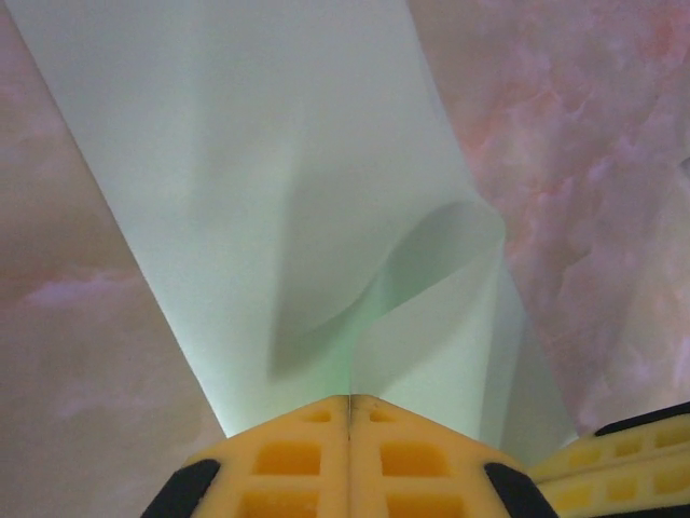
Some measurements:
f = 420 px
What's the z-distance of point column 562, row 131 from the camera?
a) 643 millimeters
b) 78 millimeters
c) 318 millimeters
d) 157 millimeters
d) 157 millimeters
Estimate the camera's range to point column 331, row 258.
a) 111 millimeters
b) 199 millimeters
a) 111 millimeters
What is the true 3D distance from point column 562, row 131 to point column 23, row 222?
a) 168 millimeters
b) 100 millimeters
a) 168 millimeters
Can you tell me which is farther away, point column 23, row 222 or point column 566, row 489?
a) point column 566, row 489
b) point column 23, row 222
a) point column 566, row 489
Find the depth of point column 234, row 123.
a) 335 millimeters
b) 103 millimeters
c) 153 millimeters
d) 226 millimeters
b) 103 millimeters
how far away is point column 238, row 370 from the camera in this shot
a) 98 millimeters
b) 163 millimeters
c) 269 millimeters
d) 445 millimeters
a) 98 millimeters
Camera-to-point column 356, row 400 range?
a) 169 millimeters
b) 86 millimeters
b) 86 millimeters
